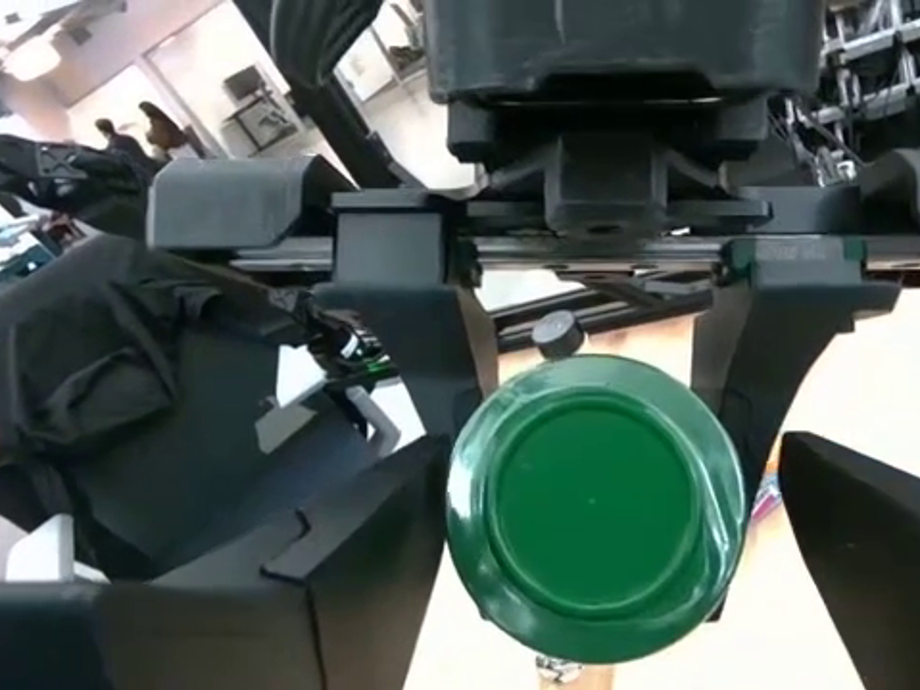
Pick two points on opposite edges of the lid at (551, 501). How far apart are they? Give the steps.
True span: about 4.4 cm
Edges: (448, 487), (743, 529)
Apparent span = sqrt((743 - 448)^2 + (529 - 487)^2) = 298 px
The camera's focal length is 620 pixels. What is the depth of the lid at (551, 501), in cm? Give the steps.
Depth = focal length * true span / apparent span = 620 * 4.4 / 298 = 9.2 cm
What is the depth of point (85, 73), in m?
4.334
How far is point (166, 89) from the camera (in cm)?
440.7
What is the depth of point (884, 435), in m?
0.454
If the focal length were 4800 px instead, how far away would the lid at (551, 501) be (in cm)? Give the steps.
Depth = focal length * true span / apparent span = 4800 * 4.4 / 298 = 70.9 cm
